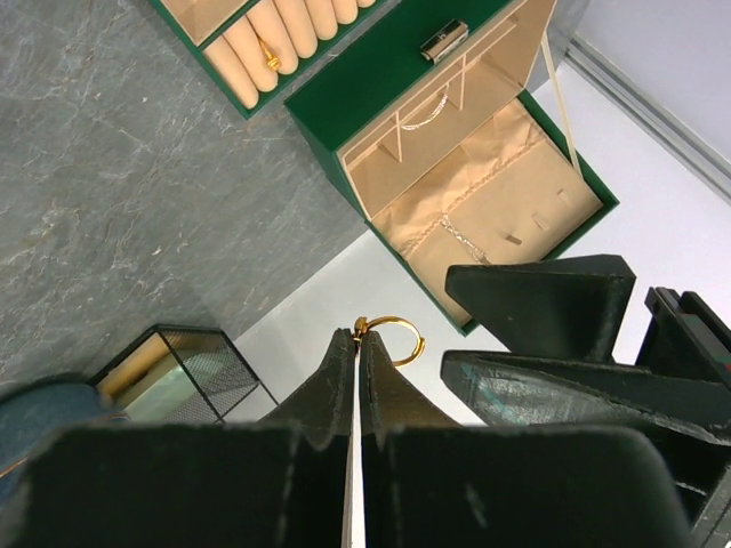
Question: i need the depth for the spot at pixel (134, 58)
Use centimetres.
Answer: ~22.6 centimeters.

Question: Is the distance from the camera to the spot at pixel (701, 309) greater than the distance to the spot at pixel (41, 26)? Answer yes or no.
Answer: No.

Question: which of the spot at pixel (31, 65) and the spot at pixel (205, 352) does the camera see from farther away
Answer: The spot at pixel (205, 352).

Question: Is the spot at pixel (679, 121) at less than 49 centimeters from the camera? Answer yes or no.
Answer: No.

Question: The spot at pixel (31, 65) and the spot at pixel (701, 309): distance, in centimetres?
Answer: ~29.4 centimeters.

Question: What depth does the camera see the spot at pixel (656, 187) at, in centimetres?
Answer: ~72.0 centimeters.

